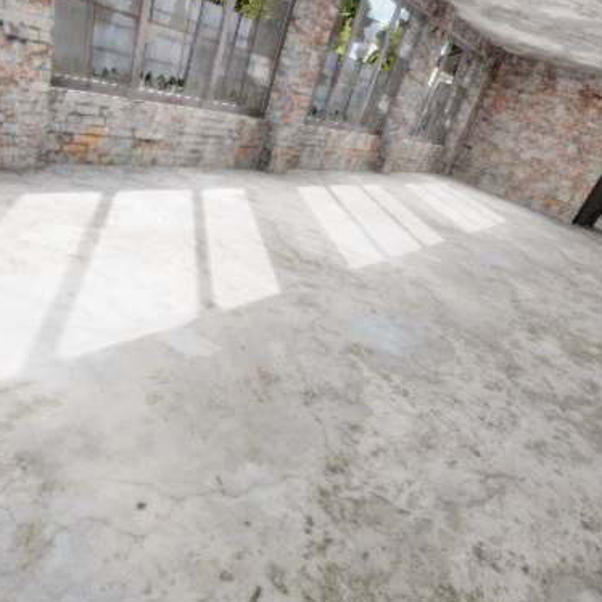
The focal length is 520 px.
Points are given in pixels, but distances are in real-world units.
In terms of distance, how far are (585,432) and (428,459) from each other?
5.30ft

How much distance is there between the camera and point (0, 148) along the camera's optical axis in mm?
4613

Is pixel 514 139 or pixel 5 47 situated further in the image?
pixel 514 139

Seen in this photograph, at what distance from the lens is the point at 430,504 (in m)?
2.46

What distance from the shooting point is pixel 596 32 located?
9.59m

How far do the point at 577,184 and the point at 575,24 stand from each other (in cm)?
631

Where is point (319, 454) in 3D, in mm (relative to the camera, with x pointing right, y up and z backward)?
(87, -781, -2516)

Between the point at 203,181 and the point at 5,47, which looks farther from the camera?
the point at 203,181

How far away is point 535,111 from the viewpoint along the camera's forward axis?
1524 centimetres

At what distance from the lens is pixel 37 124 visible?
483 cm

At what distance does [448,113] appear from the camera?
15713 millimetres

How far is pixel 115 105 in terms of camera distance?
5.72 m

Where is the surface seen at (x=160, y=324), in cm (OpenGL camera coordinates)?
(-89, -16, -315)

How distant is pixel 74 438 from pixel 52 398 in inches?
11.3

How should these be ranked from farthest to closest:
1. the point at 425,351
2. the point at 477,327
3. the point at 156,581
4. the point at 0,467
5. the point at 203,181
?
the point at 203,181
the point at 477,327
the point at 425,351
the point at 0,467
the point at 156,581

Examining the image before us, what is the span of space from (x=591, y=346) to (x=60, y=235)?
17.1 feet

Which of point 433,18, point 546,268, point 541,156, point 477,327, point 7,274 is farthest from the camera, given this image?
point 541,156

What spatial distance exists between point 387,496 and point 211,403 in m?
0.99

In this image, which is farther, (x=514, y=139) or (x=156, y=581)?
(x=514, y=139)

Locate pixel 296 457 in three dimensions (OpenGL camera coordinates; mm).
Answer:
(-25, -774, -2433)

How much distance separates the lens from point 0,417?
6.59ft

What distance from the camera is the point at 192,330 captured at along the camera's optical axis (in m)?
3.21

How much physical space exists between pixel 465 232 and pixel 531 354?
4644mm
